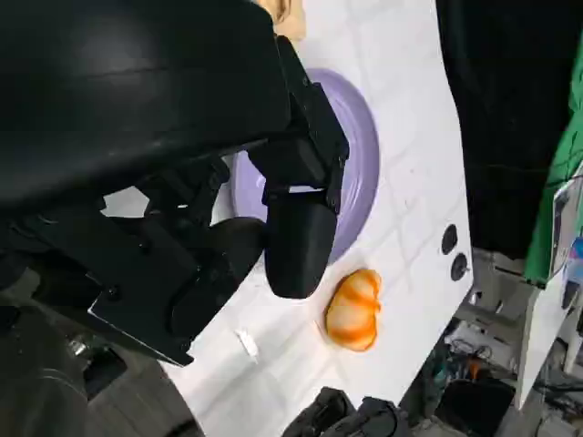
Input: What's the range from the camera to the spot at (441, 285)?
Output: About 26.7 inches.
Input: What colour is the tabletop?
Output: White.
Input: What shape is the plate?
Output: Round.
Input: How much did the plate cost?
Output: The photo can't show that.
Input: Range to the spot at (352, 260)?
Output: About 18.2 inches.
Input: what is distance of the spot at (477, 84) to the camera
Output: About 32.9 inches.
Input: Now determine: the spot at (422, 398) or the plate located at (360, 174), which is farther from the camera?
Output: The spot at (422, 398).
